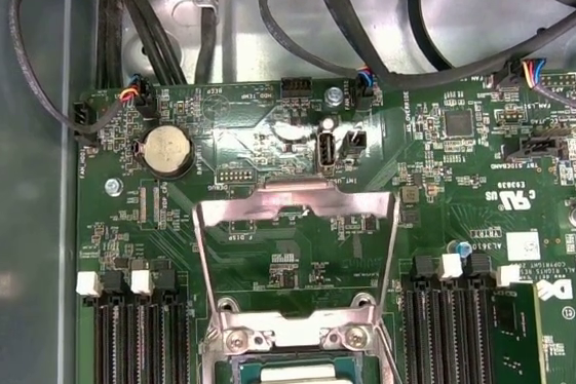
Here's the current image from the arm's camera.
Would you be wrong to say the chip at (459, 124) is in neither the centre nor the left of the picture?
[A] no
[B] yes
A
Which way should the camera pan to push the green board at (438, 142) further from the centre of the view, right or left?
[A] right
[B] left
B
